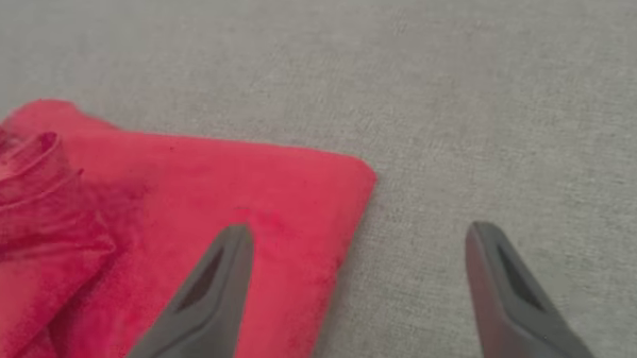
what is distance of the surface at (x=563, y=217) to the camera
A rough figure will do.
Roughly 21 centimetres from the viewpoint.
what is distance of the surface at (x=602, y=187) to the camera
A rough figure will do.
Roughly 21 centimetres from the viewpoint.
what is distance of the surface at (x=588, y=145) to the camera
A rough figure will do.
Roughly 22 centimetres from the viewpoint.
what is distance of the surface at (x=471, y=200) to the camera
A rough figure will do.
Roughly 22 centimetres from the viewpoint.
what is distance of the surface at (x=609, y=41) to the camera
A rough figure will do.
Roughly 26 centimetres from the viewpoint.
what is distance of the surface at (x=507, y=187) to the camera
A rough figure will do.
Roughly 22 centimetres from the viewpoint.
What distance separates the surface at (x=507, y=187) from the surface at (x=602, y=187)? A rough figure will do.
My estimate is 4 centimetres.
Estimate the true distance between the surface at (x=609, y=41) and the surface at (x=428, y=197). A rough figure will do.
It's about 13 centimetres.
